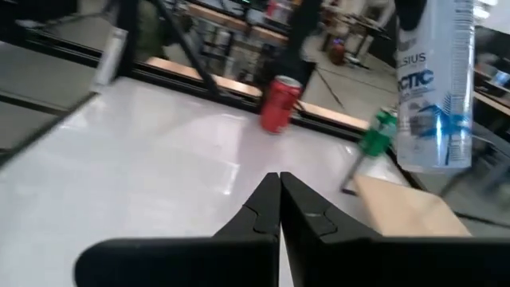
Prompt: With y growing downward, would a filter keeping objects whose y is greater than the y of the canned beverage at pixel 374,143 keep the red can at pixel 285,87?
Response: No

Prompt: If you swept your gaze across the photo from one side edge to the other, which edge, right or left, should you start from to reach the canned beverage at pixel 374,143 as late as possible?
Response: Left

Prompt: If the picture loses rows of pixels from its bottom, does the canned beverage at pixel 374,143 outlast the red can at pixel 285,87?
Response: No

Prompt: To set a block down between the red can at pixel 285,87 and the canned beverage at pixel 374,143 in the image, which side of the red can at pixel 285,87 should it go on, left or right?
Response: Right

